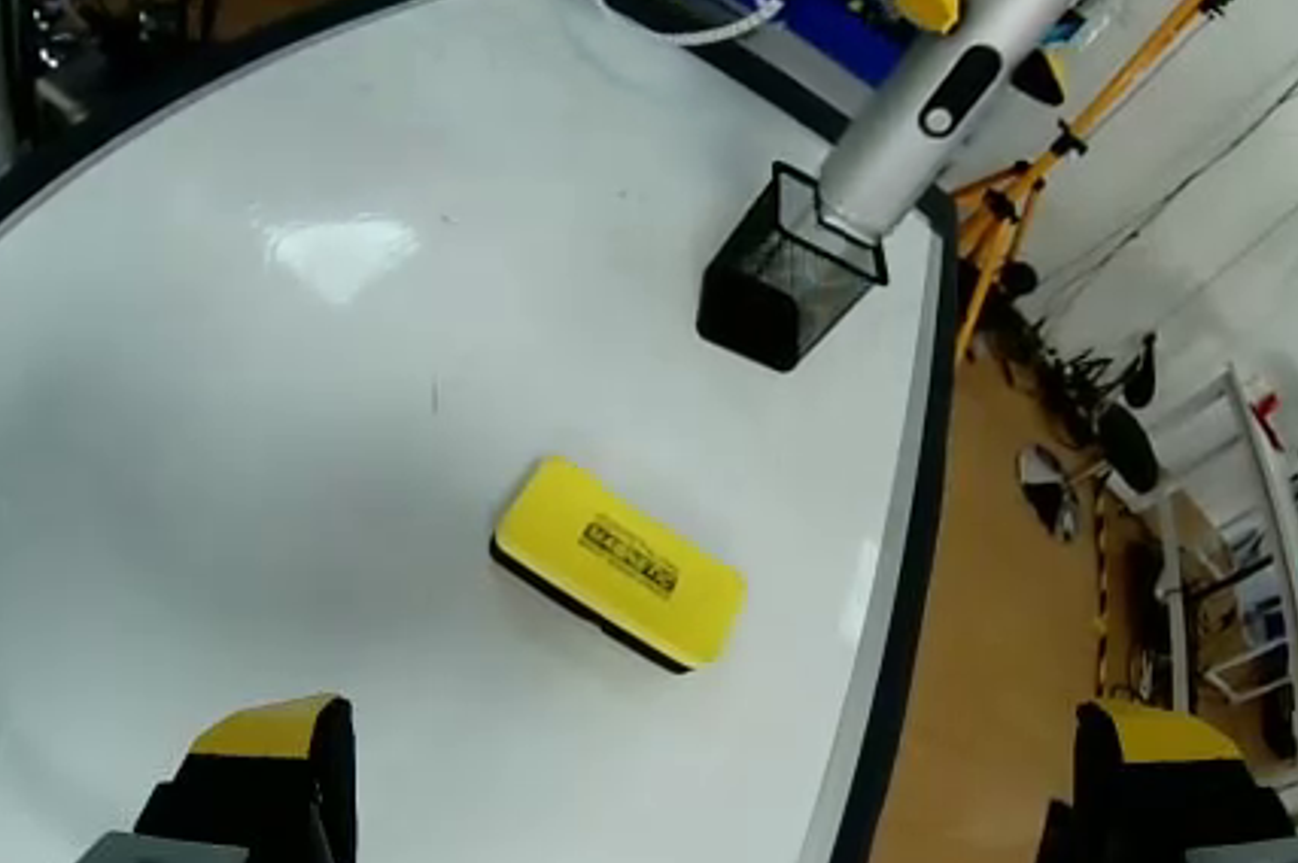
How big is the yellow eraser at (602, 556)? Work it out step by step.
Actual span: about 10.7 cm
Opposite edges: (517, 499), (724, 637)
Span in the image = sqrt((724 - 517)^2 + (637 - 499)^2) = 249 px
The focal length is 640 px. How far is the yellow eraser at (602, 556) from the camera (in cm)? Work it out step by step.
Distance from the camera = focal length * actual span / span in the image = 640 * 10.7 / 249 = 27.5 cm
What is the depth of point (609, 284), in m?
0.386
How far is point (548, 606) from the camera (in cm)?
26.7
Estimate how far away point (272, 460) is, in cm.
23.4
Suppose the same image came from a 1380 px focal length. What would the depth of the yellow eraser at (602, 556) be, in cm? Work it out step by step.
Distance from the camera = focal length * actual span / span in the image = 1380 * 10.7 / 249 = 59.3 cm
